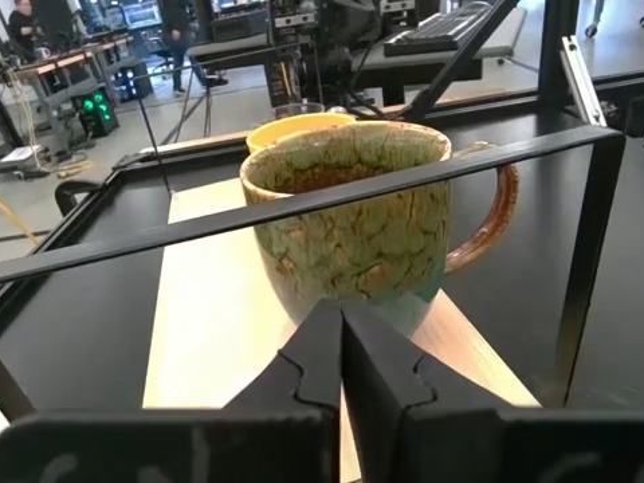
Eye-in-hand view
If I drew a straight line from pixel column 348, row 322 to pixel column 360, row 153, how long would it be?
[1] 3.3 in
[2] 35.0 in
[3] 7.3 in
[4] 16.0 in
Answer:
[3]
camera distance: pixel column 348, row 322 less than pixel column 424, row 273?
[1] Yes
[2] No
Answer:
[1]
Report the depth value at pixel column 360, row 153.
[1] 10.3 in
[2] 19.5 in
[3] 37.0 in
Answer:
[1]
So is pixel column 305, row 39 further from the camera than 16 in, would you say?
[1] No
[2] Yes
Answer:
[2]
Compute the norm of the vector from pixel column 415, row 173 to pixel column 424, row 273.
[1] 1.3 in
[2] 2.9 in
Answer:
[2]
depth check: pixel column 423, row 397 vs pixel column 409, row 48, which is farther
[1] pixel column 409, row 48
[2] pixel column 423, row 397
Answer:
[1]
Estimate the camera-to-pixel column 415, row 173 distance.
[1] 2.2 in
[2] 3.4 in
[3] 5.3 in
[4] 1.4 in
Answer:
[3]
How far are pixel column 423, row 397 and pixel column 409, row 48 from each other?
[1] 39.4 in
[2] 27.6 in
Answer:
[1]
